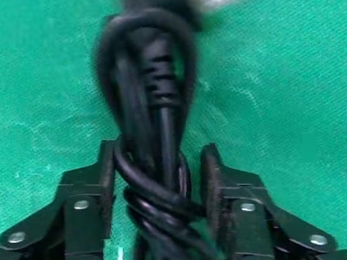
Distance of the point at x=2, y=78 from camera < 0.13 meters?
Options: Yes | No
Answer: No
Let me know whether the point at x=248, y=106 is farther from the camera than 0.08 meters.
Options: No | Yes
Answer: Yes
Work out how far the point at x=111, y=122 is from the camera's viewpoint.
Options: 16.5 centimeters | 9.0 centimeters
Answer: 16.5 centimeters
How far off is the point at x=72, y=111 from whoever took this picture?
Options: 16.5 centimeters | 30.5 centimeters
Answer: 16.5 centimeters
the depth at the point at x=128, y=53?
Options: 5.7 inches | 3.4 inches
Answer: 5.7 inches
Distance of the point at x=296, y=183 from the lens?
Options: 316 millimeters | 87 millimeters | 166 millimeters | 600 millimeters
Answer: 166 millimeters
